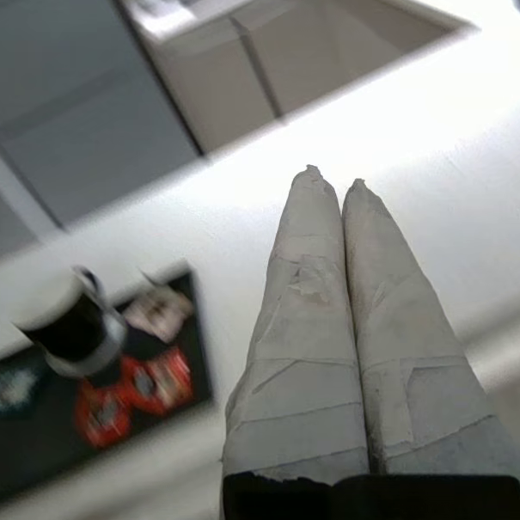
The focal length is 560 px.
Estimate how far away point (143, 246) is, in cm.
81.7
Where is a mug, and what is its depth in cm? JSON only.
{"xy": [66, 318], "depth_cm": 62.7}
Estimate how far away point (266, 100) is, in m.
2.02
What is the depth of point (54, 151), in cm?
186.5
